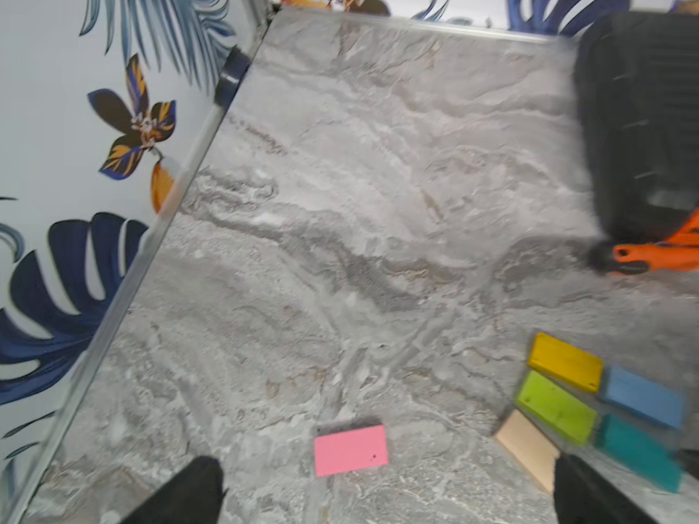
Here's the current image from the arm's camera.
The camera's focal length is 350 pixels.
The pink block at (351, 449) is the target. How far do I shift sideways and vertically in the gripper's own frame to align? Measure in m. Left: 0.03 m, then down: 0.17 m
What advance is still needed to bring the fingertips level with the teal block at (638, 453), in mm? 137 mm
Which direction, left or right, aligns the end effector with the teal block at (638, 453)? Right
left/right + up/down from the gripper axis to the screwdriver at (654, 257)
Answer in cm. Right: 27 cm, then down: 5 cm
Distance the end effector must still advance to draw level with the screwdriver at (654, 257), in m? 0.26 m
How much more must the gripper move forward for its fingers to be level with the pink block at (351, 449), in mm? 140 mm
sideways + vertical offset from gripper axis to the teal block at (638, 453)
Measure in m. Right: 0.21 m, then down: 0.17 m
